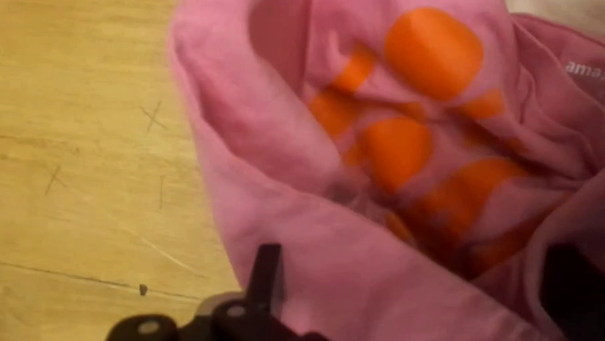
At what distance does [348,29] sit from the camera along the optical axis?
0.203 m

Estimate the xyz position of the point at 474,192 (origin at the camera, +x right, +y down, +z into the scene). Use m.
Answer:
(0.066, 0.009, 0.185)

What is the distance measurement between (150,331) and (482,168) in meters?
0.135

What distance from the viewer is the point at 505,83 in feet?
0.577

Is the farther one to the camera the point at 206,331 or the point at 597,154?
the point at 597,154

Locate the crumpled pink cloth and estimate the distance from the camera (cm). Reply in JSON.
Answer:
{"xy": [413, 172], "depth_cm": 19.7}

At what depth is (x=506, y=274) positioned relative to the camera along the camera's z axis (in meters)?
0.171

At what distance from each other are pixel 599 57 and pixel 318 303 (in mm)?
130

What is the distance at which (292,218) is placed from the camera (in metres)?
0.157

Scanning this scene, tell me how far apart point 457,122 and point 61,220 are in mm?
216

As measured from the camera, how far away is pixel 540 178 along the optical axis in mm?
179

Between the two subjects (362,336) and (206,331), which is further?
(362,336)

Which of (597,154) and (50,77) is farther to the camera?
(50,77)

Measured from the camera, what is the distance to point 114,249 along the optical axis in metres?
0.270

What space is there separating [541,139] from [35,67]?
250 millimetres

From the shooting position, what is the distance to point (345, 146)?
0.215 metres

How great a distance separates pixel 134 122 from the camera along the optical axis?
0.852 ft

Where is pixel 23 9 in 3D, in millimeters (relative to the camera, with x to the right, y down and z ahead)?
(-145, -83, 265)
